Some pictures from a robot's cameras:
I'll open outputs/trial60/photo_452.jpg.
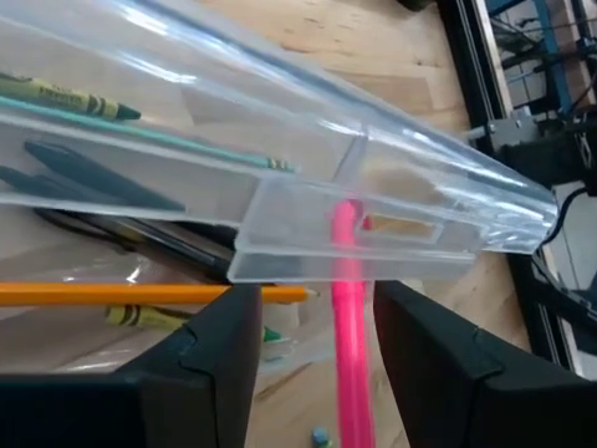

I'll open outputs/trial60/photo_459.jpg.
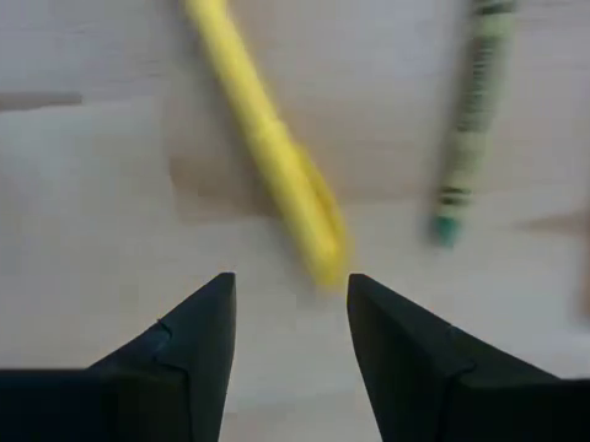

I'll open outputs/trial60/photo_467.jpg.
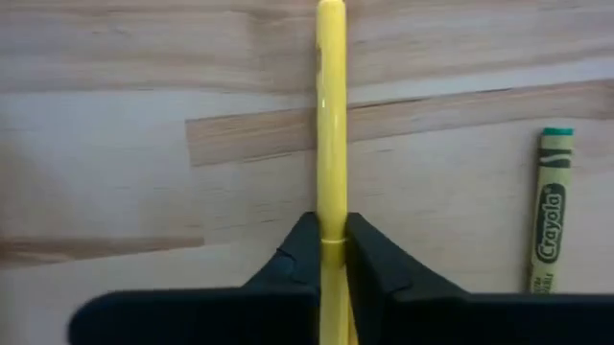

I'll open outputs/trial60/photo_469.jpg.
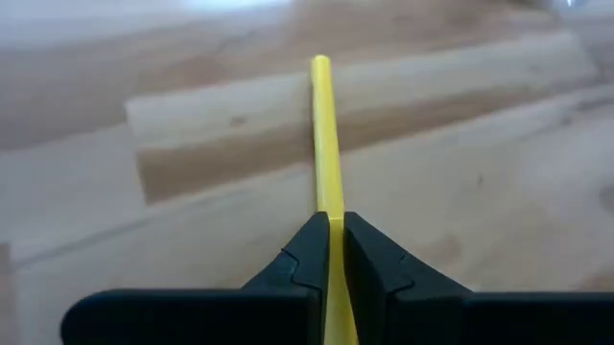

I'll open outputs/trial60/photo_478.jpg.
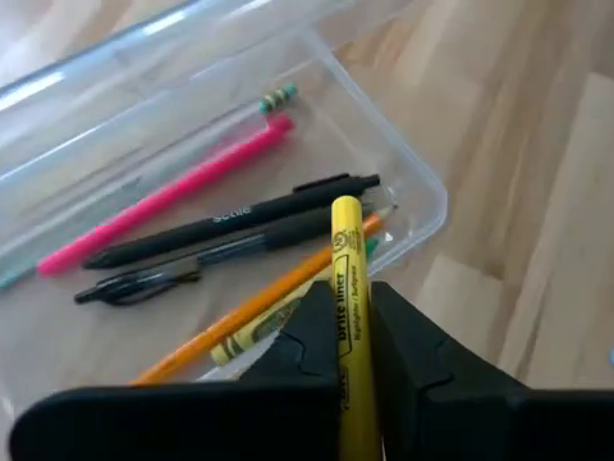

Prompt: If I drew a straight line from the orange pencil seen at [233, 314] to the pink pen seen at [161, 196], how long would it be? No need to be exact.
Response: Measured in 3D, the distance from the orange pencil seen at [233, 314] to the pink pen seen at [161, 196] is 7 cm.

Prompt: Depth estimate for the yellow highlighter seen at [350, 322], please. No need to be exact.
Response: From the lens, the yellow highlighter seen at [350, 322] is about 9 cm away.

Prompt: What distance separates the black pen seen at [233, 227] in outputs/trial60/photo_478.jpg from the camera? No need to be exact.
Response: The black pen seen at [233, 227] in outputs/trial60/photo_478.jpg lies at roughly 20 cm from the camera.

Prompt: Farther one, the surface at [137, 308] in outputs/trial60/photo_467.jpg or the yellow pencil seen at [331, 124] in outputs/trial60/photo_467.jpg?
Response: Of the two, the surface at [137, 308] in outputs/trial60/photo_467.jpg and the yellow pencil seen at [331, 124] in outputs/trial60/photo_467.jpg, the farther is the yellow pencil seen at [331, 124] in outputs/trial60/photo_467.jpg.

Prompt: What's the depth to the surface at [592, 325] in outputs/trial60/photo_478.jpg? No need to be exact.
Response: The camera sees the surface at [592, 325] in outputs/trial60/photo_478.jpg at a depth of 19 cm.

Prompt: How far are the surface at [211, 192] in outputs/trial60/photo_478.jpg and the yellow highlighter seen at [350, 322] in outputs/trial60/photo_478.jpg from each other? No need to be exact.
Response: The estimated distance from the yellow highlighter seen at [350, 322] in outputs/trial60/photo_478.jpg to the surface at [211, 192] in outputs/trial60/photo_478.jpg is 14 cm.

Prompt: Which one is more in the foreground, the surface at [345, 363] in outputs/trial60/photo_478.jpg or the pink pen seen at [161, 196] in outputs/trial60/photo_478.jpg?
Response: The nearer to the camera, of the surface at [345, 363] in outputs/trial60/photo_478.jpg and the pink pen seen at [161, 196] in outputs/trial60/photo_478.jpg, is the surface at [345, 363] in outputs/trial60/photo_478.jpg.

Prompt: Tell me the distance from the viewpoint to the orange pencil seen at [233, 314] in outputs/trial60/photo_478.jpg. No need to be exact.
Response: From the lens, the orange pencil seen at [233, 314] in outputs/trial60/photo_478.jpg is about 19 cm away.

